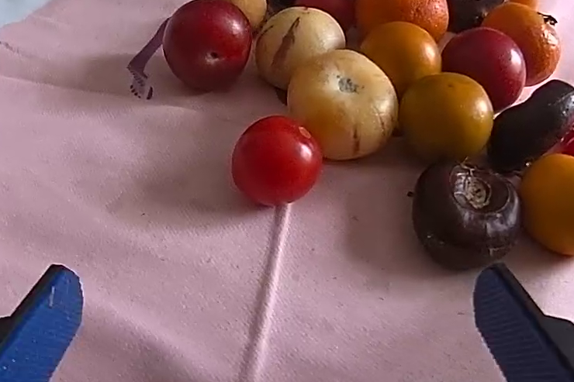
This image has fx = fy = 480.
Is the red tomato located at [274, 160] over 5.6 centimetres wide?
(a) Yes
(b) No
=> (b) No
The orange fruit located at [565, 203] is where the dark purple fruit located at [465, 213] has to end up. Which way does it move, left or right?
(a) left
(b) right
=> (b) right
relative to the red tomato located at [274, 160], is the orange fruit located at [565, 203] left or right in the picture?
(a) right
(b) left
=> (a) right
